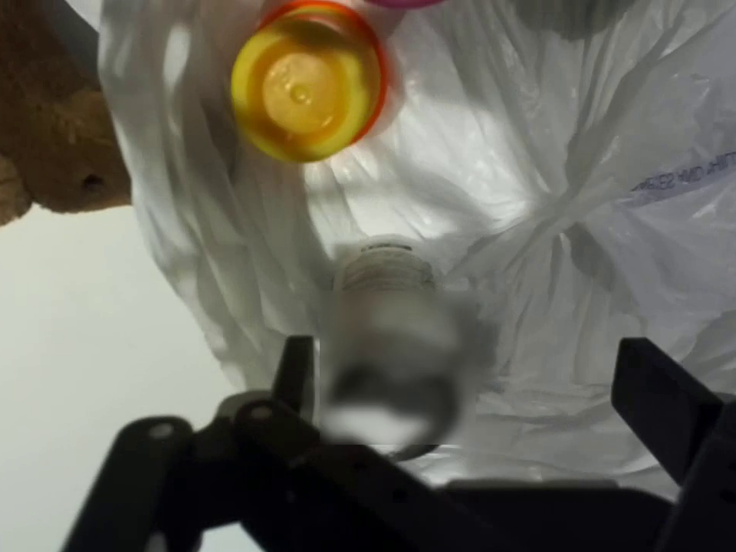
Report the depth difference of the spot at (478, 209) with respect to the spot at (283, 369). In meters, please.

Around 0.086 metres.

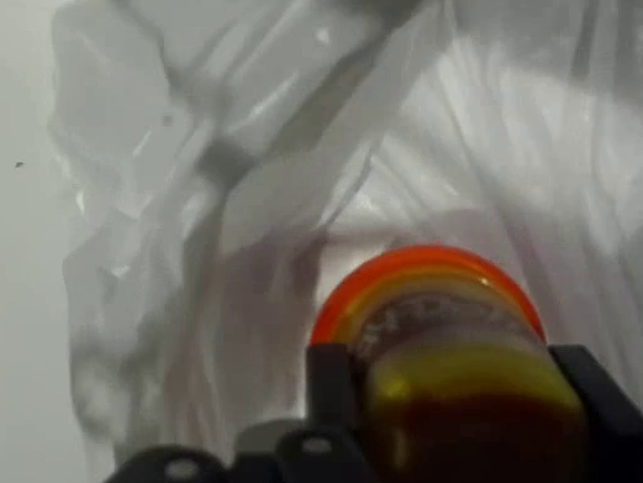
Report the depth difference of the spot at (74, 229) with respect to the spot at (495, 374). In meters, please.

Around 0.104 metres.

